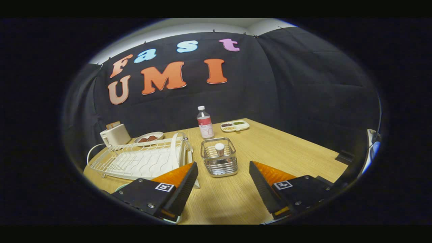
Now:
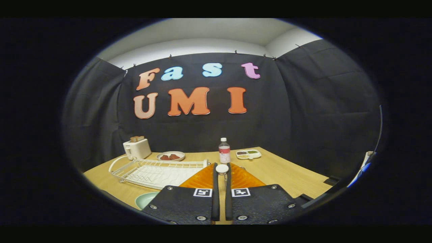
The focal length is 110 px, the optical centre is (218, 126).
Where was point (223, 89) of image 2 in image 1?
[199, 62]
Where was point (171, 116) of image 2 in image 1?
[146, 95]
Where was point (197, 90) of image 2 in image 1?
[171, 65]
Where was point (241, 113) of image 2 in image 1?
[221, 83]
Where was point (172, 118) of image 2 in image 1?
[147, 97]
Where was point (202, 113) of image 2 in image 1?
[178, 86]
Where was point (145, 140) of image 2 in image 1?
[122, 125]
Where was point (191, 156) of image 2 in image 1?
[171, 134]
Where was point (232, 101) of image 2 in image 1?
[210, 72]
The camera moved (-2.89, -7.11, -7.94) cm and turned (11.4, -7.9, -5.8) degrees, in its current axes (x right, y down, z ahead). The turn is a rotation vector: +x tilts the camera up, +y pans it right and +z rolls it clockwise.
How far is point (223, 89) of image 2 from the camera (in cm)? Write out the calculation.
Match in image 1: (199, 62)
Lens distortion: too large to triangulate
Depth ~ 83.8 cm
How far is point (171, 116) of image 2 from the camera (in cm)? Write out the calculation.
Match in image 1: (146, 95)
Lens distortion: too large to triangulate
Depth ~ 82.4 cm
